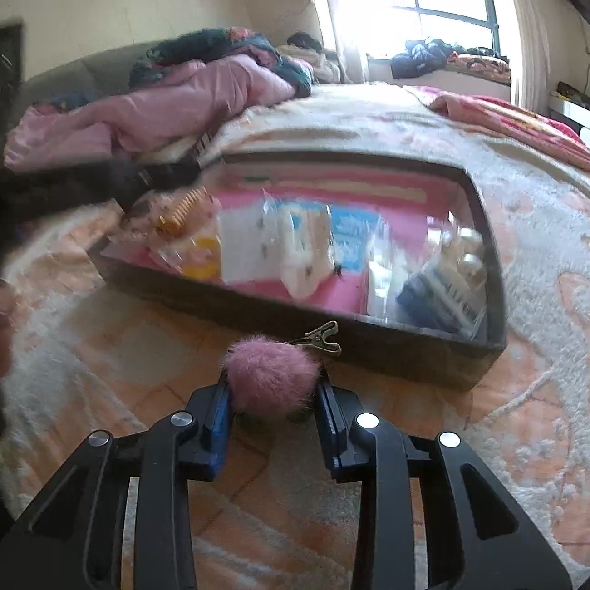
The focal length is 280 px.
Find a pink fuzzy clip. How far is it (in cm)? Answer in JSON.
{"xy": [274, 381], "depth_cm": 9.8}
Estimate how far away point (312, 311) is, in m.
0.116
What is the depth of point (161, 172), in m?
0.116
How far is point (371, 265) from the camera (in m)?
0.150
